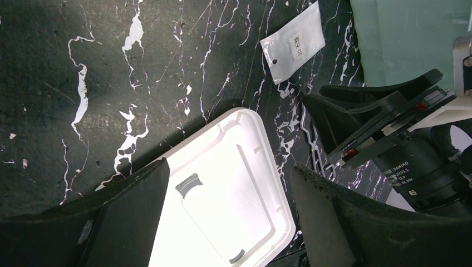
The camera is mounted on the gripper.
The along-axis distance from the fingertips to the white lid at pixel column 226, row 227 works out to 1.4 inches.
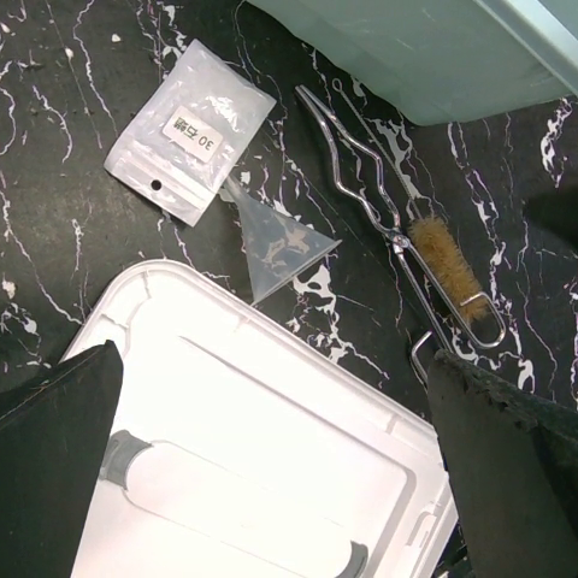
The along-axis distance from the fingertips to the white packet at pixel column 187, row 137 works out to 6.7 inches.
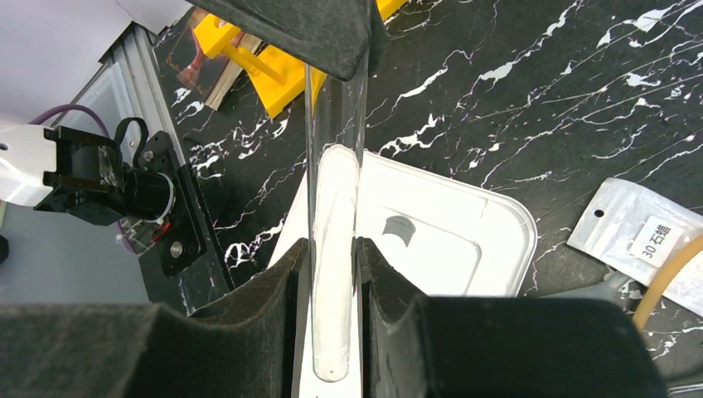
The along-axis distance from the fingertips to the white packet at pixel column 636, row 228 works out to 2.2 inches.
